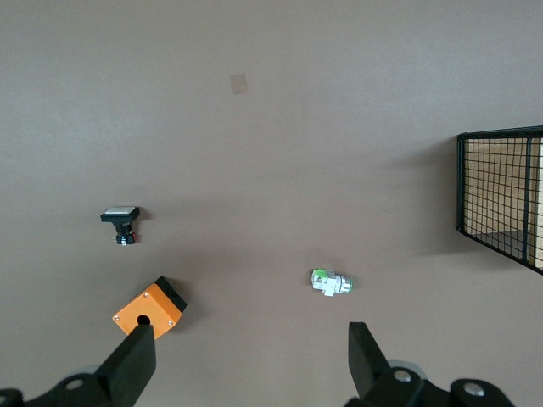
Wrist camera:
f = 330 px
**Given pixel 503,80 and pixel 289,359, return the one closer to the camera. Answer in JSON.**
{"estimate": "pixel 503,80"}

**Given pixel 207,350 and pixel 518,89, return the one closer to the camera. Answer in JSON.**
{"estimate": "pixel 518,89"}

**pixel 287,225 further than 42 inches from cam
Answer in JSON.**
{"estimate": false}

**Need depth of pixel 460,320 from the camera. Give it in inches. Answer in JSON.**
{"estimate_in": 22.1}

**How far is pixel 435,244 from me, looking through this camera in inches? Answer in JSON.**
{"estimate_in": 21.1}

